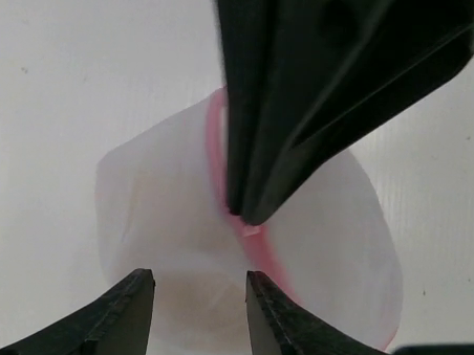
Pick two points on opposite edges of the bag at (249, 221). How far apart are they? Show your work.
Real size ≈ 21.5 cm
Opposite edges: (98, 230), (382, 215)
Size in pixels = √((382 - 98)² + (230 - 215)²) = 284 px
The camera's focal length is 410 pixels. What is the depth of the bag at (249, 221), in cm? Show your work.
Depth = focal length × real size / size in pixels = 410 × 21.5 / 284 = 31.0 cm
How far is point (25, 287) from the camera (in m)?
0.306
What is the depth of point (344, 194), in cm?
31.2
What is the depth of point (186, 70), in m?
0.333
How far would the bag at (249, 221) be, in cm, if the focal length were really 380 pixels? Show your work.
Depth = focal length × real size / size in pixels = 380 × 21.5 / 284 = 28.8 cm
